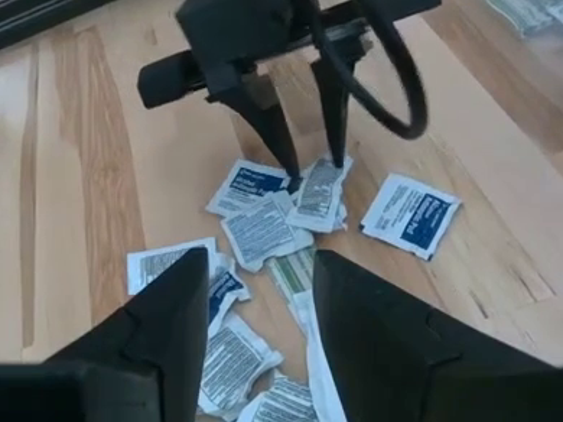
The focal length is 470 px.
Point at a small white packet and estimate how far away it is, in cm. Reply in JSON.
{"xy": [407, 218], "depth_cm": 28.9}
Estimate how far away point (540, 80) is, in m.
0.317
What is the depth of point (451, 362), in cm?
5.8
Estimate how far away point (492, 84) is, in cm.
32.7
